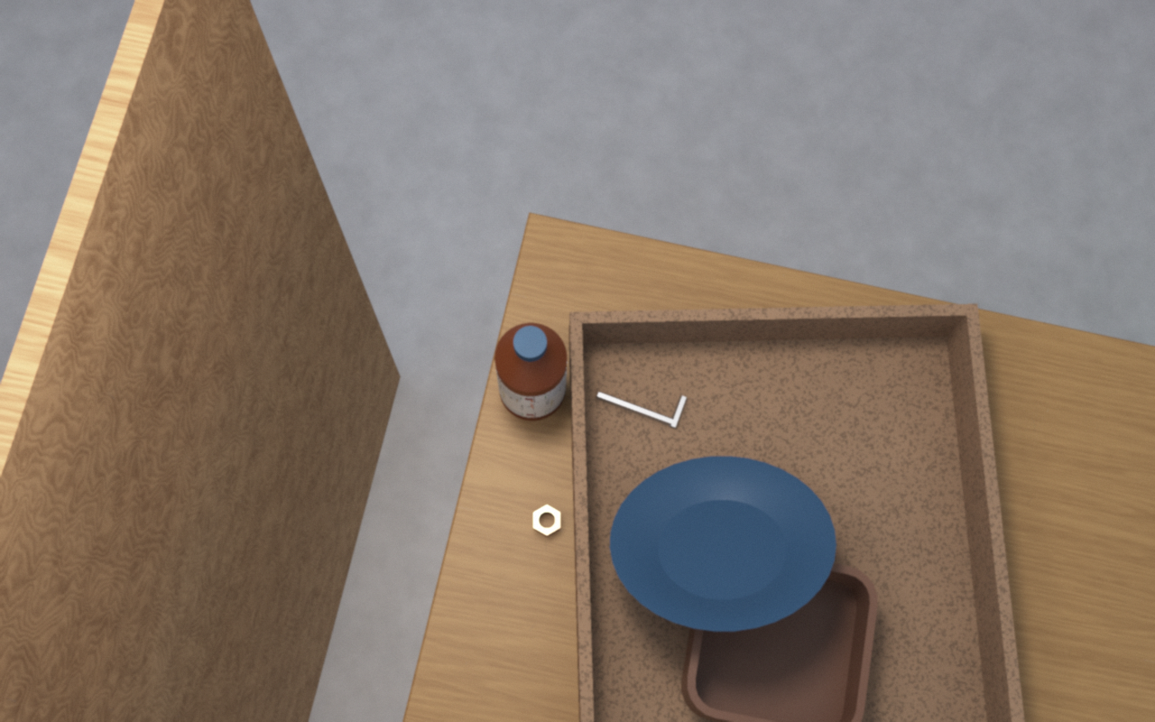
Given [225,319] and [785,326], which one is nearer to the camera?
[225,319]

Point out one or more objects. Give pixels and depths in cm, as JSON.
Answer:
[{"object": "plate", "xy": [723, 543], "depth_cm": 128.4}, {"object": "nut", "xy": [549, 512], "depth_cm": 134.3}]

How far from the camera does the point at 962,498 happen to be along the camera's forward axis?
1364 millimetres

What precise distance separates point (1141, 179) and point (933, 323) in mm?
1284

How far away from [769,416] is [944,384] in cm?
18.3

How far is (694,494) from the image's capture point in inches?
52.24

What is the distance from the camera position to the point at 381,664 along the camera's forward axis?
2.18m

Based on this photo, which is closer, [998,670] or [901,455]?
[998,670]

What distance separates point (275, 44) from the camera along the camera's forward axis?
2476 millimetres

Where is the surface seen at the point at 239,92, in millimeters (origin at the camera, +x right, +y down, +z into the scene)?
(-290, -231, 1178)

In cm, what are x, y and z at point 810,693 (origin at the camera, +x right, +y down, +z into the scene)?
(22.2, 31.7, 130.7)

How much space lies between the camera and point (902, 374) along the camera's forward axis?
139.9cm

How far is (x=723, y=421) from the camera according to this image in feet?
4.53

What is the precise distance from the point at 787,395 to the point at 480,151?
117.8 centimetres

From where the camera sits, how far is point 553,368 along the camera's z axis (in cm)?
126.4

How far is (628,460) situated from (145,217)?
1.794 feet

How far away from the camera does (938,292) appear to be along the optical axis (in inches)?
93.30
